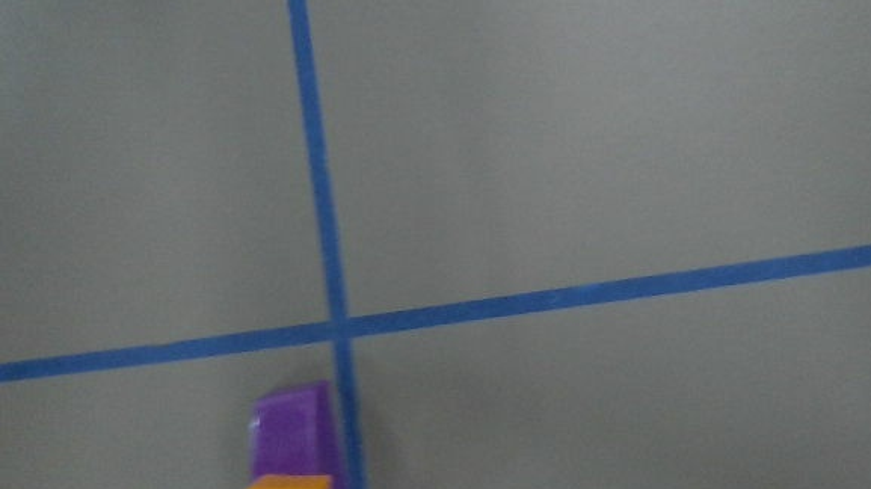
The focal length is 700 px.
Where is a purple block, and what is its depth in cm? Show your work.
Location: (293, 427)
Edges: (252, 465), (339, 449)
Apparent size = sqrt((339 - 252)**2 + (465 - 449)**2) = 88 px
Physical size ~ 4.0 cm
Depth = focal length * physical size / apparent size = 700 * 4.0 / 88 = 31.8 cm
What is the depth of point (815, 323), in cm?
32.2
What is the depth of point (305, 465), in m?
0.315
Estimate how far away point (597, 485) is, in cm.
32.9
